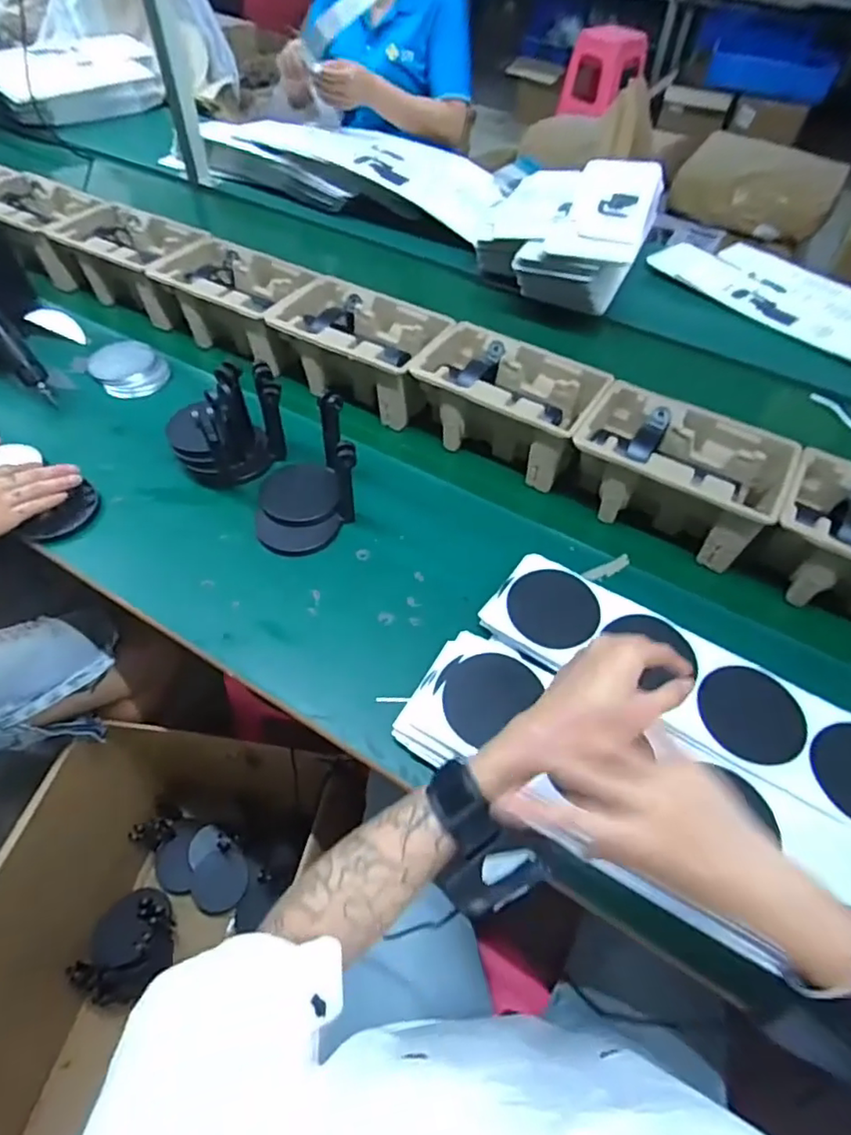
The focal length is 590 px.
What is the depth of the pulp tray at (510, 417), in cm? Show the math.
Edges: (412, 362), (572, 436)
True size ≈ 23.0 cm
Apparent size = √((572 − 412)² + (436 − 362)²) = 176 px
Depth = focal length × true size / apparent size = 590 × 23.0 / 176 = 77.1 cm
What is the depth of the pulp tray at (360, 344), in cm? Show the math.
Edges: (266, 316), (452, 321)
True size ≈ 26.7 cm
Apparent size = √((452 − 266)² + (321 − 316)²) = 186 px
Depth = focal length × true size / apparent size = 590 × 26.7 / 186 = 84.7 cm
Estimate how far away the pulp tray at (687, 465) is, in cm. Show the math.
Edges: (572, 435), (777, 518)
True size ≈ 26.2 cm
Apparent size = √((777 − 572)² + (518 − 435)²) = 221 px
Depth = focal length × true size / apparent size = 590 × 26.2 / 221 = 69.9 cm
